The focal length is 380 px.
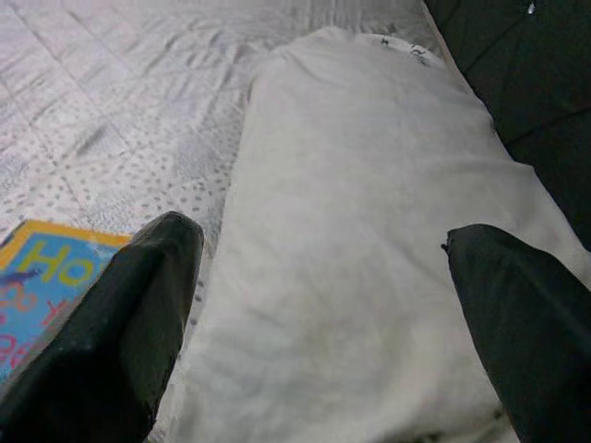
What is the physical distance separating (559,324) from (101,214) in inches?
18.44

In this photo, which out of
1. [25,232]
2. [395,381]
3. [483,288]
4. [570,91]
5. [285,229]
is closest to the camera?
[483,288]

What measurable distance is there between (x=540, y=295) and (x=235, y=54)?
0.818m

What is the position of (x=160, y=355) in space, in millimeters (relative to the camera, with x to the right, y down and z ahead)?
(-26, 26, 72)

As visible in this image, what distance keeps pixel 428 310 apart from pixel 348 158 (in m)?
0.139

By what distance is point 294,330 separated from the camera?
0.239 meters

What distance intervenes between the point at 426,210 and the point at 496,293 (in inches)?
8.10

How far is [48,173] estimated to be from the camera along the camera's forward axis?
1.571ft

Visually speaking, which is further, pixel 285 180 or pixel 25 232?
pixel 25 232

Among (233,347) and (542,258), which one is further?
(233,347)

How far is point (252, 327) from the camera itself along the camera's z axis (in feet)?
0.801

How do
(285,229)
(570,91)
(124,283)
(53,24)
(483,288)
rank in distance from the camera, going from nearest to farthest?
(124,283), (483,288), (285,229), (570,91), (53,24)

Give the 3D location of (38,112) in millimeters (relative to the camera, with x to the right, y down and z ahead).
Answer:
(-393, -162, 571)

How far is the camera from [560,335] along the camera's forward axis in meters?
0.062

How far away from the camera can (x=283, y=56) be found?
50.5cm

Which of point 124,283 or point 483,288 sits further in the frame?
point 483,288

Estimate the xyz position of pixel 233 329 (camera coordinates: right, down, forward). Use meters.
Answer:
(-0.042, 0.073, 0.246)

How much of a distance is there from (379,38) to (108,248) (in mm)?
478

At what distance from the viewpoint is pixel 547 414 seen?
67 millimetres

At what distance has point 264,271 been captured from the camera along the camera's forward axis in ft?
0.858

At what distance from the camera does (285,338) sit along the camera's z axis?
0.239m

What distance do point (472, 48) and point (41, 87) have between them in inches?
32.20

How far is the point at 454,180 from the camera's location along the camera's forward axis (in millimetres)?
299
